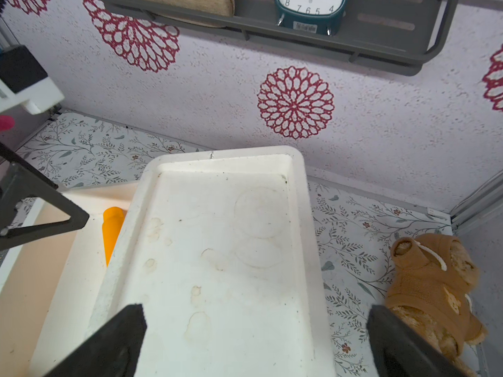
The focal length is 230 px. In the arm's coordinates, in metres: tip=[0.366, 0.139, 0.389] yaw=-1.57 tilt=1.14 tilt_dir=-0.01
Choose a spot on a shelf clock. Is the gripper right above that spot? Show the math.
Shelf clock: pixel (309, 3)
Spot straight below the gripper: (251, 355)
Offset right in the image ≈ 0.061 m
Offset up in the image ≈ 0.319 m
Image right, in the arm's axes = (cos(yaw), sin(yaw)) = (cos(-1.57), sin(-1.57)) = (0.001, -1.000)
Image up, in the arm's axes = (-sin(yaw), cos(yaw)) = (1.000, 0.001)
Move = offset right · image right + offset up · image up = 0.061 · (0.001, -1.000) + 0.319 · (1.000, 0.001) = (0.319, -0.061) m
Goal = tip + move = (0.366, 0.139) + (0.319, -0.061) = (0.685, 0.078) m
Distance to move = √(0.319² + (-0.061)²) = 0.325 m
Lined up (within 0.02 m)? 0.325 ≥ 0.02, so no
